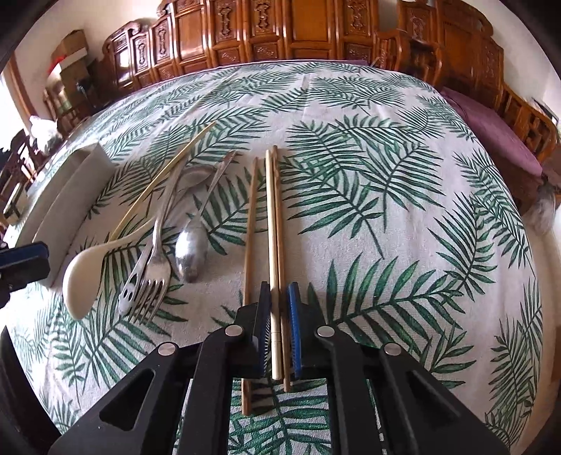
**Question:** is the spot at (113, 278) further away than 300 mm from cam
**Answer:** Nope.

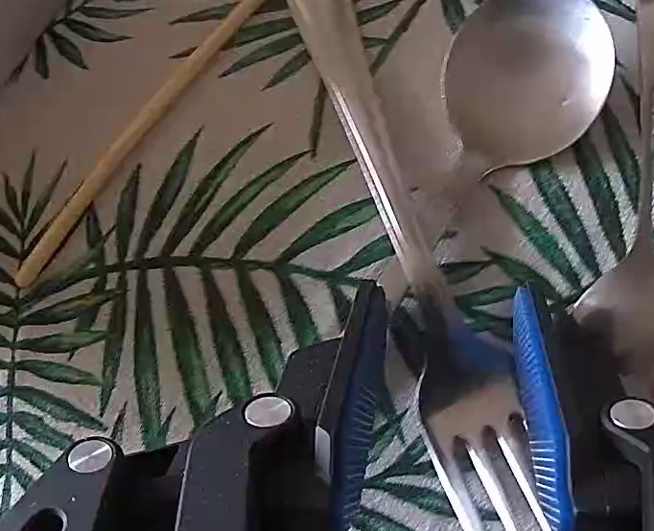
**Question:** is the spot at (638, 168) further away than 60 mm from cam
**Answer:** Yep.

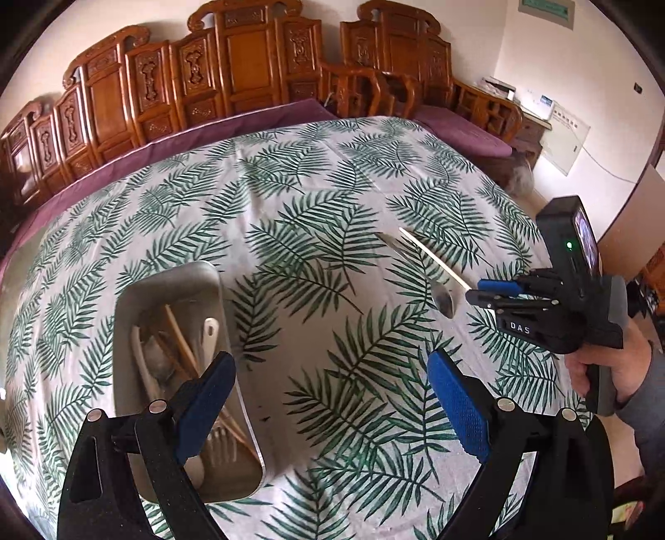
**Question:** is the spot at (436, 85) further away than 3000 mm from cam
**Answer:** Nope.

